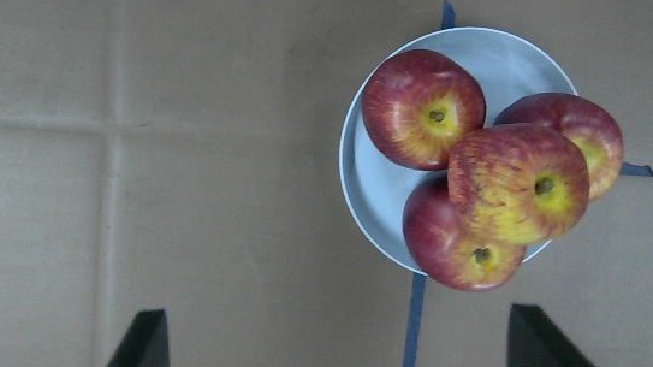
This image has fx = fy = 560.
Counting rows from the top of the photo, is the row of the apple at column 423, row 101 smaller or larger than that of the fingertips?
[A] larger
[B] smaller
[B]
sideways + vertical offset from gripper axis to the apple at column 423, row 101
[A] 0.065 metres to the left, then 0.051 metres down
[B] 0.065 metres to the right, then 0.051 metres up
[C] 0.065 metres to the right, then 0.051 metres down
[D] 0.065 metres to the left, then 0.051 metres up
[B]
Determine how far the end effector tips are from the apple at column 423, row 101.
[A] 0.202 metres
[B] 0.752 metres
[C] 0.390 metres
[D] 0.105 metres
[A]
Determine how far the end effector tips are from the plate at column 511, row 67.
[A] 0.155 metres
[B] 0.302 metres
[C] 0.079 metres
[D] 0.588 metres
[B]
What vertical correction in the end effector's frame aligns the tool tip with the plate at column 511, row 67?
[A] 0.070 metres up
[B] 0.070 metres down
[A]
